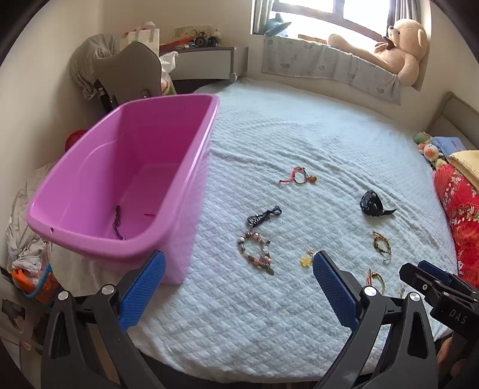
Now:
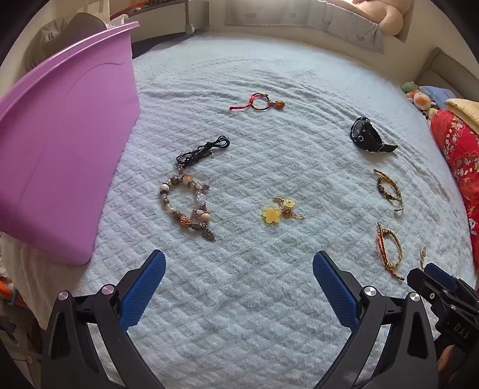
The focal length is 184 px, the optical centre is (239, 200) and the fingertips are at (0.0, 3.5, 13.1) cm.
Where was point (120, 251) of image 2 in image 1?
[211, 278]
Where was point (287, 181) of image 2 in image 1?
[315, 241]
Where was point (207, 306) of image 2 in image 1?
[269, 310]
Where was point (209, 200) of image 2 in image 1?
[270, 250]
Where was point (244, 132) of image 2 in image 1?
[290, 203]
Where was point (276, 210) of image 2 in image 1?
[308, 259]
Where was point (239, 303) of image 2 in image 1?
[286, 310]
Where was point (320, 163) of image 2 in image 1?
[337, 228]
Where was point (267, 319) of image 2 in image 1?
[300, 319]
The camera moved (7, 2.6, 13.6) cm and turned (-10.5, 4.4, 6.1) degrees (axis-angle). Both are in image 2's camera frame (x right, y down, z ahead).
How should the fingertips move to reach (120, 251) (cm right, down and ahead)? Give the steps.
In image 1: (211, 278)
Lens distortion: too large to triangulate
Depth ~ 16.2 cm
Right of the camera ~ -12.9 cm
Down from the camera ~ 5.5 cm
Offset = (right, down, depth) - fingertips = (-12.9, 5.5, 16.2) - (0.0, 3.5, 13.1) = (-12.9, 2.0, 3.1) cm
If I closed now, would that point be between the fingertips? no
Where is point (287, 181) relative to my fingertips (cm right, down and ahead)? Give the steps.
In image 1: (315, 241)
Lens distortion: too large to triangulate
Depth ~ 22.1 cm
Right of the camera = (x - centre x) * depth / focal length = (287 - 239) * 22.1 / 184 = 5.8 cm
Down from the camera = (y - centre y) * depth / focal length = (181 - 200) * 22.1 / 184 = -2.3 cm
Offset = (right, down, depth) - fingertips = (5.8, -2.3, 22.1) - (0.0, 3.5, 13.1) = (5.8, -5.8, 9.0) cm
If I closed now, would that point be between the fingertips? no
